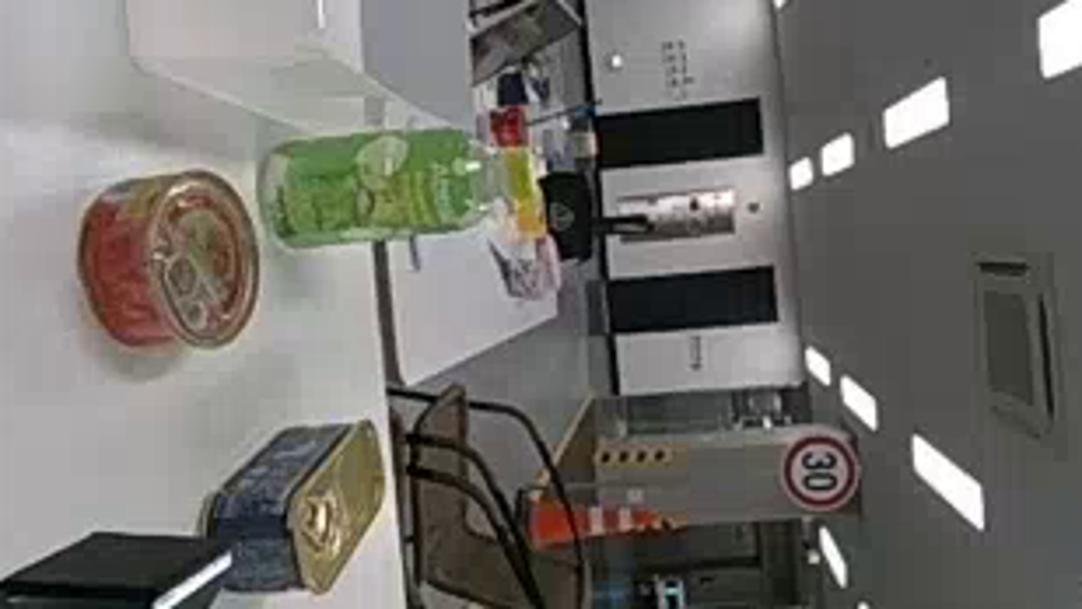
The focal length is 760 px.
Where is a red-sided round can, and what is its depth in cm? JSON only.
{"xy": [169, 246], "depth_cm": 30.1}
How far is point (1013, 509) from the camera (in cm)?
360.7
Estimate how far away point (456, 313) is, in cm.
114.4
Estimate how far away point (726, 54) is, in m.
7.172
